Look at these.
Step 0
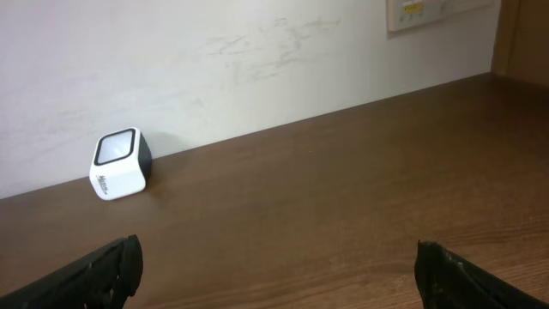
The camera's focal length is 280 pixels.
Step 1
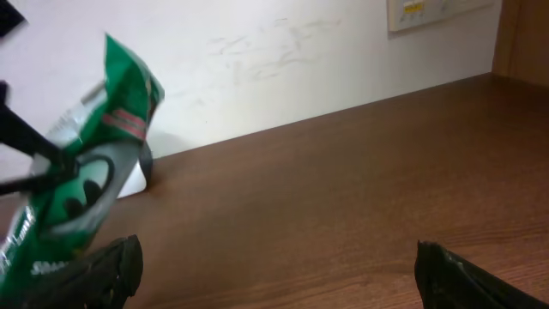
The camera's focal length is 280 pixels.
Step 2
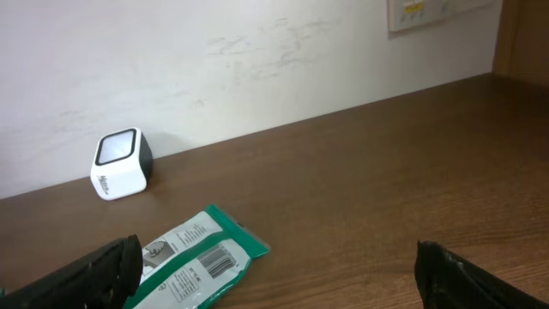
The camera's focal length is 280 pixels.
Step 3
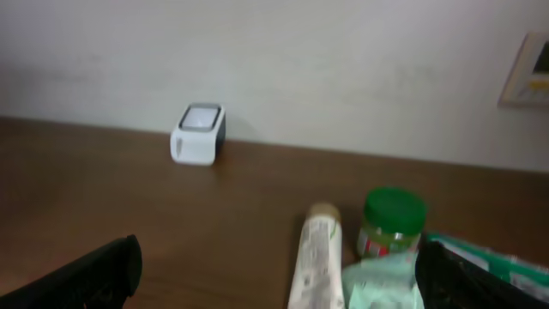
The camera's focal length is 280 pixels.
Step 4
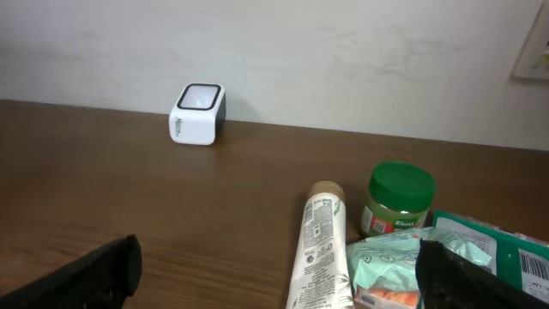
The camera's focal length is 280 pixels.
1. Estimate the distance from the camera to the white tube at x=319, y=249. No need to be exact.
~27cm
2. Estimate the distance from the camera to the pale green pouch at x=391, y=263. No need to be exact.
~23cm
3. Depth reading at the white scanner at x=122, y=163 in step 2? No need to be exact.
~50cm
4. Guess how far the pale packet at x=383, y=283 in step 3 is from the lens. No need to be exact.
~24cm
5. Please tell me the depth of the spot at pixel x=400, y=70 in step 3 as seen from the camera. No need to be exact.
~55cm
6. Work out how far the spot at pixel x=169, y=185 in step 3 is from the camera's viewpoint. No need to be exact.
~48cm
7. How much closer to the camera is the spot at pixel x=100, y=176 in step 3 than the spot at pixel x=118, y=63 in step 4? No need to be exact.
14cm
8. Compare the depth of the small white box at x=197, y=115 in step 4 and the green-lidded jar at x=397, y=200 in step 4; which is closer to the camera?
the green-lidded jar
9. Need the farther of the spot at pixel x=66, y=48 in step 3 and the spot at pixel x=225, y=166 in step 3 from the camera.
the spot at pixel x=66, y=48 in step 3
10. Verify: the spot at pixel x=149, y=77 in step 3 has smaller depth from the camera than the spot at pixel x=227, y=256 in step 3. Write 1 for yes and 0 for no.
0
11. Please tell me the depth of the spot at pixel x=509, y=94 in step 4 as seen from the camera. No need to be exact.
~53cm
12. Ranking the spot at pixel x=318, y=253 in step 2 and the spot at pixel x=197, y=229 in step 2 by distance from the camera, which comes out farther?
the spot at pixel x=197, y=229 in step 2
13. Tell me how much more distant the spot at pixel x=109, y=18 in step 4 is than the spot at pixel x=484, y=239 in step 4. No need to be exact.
~28cm
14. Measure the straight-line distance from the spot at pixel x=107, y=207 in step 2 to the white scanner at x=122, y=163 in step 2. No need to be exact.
~8cm
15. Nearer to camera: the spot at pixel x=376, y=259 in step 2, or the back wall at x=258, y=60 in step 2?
the spot at pixel x=376, y=259 in step 2
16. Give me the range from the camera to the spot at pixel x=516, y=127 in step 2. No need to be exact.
~43cm
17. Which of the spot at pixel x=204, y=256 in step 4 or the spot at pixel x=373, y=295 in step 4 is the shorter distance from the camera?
the spot at pixel x=373, y=295 in step 4
